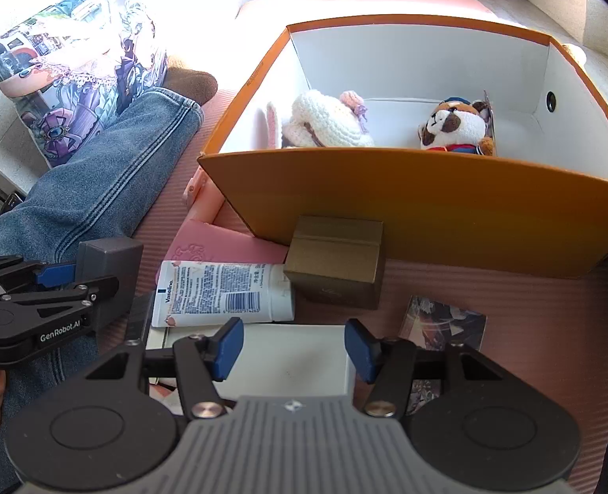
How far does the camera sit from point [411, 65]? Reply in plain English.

Roughly 0.260 m from the viewpoint.

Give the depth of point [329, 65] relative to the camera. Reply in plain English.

Roughly 0.291 m.

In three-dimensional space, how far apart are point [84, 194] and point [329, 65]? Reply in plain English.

My estimate is 0.293 m.

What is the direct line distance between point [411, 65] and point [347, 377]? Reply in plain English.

~0.305 m

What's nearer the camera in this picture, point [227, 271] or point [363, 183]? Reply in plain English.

Point [363, 183] is closer.

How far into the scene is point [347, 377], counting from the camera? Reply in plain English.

Approximately 0.175 m.

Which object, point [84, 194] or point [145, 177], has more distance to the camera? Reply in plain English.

Point [145, 177], I'd say.

